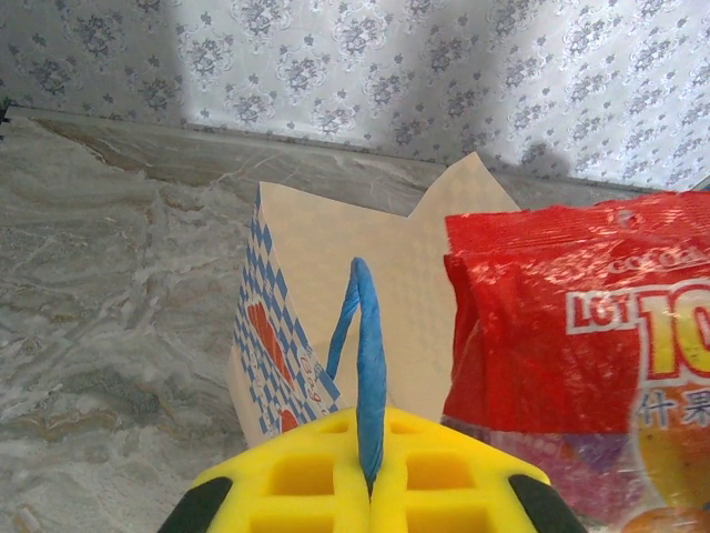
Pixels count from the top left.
Tell me which of the surface at 121,176 and the surface at 683,504 sits nearer to the lens.
the surface at 683,504
I want to know how far the surface at 546,265 is from the camera. [centimetres]
roughly 13.3 cm
Depth comparison between the surface at 538,319 and the surface at 38,141: which is farther?
the surface at 38,141
How far away from the viewer does the surface at 230,73 sit? [centimetres]
roughly 53.8 cm
I'm checking: the surface at 225,159 further than 40 cm from the camera?
yes
